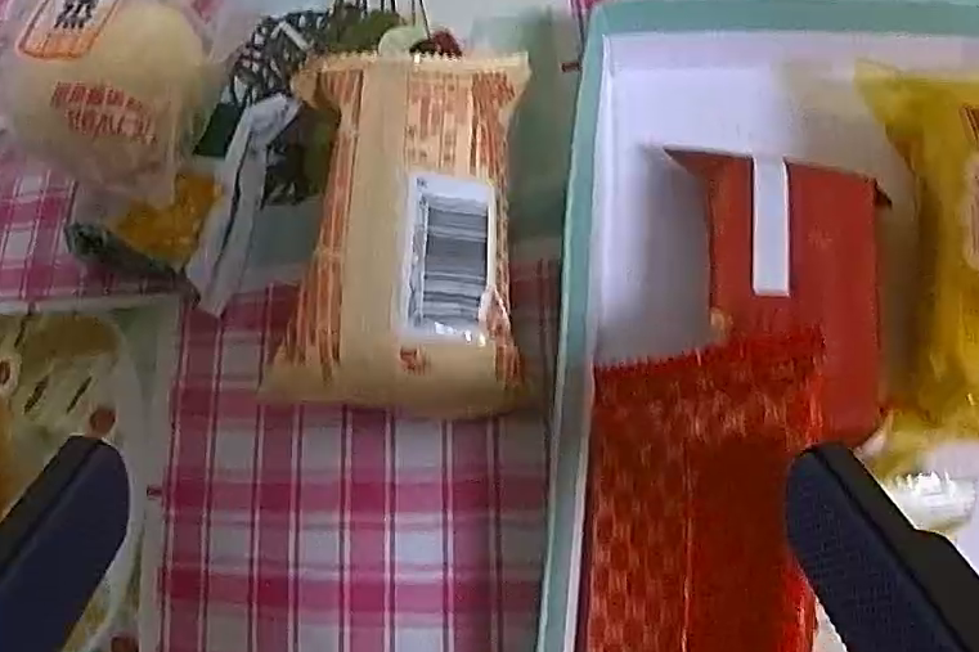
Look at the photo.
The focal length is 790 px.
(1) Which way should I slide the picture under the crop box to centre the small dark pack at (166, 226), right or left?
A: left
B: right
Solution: B
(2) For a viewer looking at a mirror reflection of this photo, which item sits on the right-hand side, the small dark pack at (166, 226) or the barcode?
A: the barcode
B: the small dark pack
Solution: B
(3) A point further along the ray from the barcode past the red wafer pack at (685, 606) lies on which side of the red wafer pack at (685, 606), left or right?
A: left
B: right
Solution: B
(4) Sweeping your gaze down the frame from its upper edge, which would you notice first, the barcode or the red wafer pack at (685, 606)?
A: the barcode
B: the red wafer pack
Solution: A
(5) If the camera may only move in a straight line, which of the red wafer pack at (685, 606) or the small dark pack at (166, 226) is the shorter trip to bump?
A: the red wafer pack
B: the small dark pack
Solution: A
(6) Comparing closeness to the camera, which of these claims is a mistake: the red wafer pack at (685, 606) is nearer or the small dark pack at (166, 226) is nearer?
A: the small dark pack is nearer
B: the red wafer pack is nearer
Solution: A
